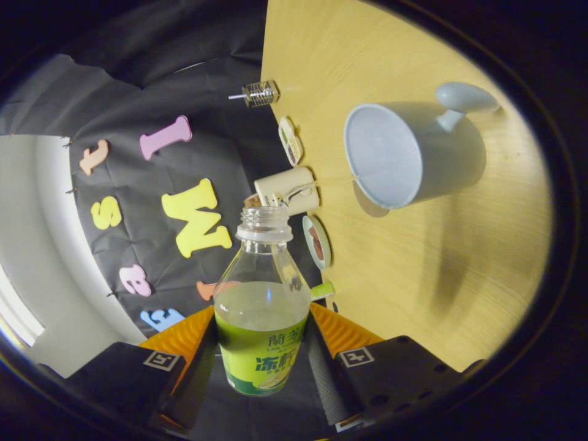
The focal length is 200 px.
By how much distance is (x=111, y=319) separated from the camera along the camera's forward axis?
0.896m

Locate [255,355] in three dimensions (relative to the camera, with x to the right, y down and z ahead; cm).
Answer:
(-2.0, 9.7, 9.3)

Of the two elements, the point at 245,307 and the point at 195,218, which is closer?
the point at 245,307

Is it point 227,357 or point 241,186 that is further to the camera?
point 241,186

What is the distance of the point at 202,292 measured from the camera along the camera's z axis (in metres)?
0.896

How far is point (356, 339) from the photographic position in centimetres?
8.5

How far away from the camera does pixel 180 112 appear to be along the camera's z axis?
67.3 centimetres

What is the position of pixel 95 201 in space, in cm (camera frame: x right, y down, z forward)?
(-118.0, -14.6, 72.6)

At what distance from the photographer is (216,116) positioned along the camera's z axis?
27.56 inches

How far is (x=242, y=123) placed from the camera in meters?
0.721

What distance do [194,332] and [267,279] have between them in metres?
0.058

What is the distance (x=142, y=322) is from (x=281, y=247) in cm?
156.0

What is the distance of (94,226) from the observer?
73.6 cm

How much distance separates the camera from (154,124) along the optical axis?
670 millimetres

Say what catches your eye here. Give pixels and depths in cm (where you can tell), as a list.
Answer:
- cup [403,154]
- wooden table [446,275]
- bottle [262,306]: 9.6 cm

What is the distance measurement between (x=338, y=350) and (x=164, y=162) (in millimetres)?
977

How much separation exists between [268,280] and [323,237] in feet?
1.514
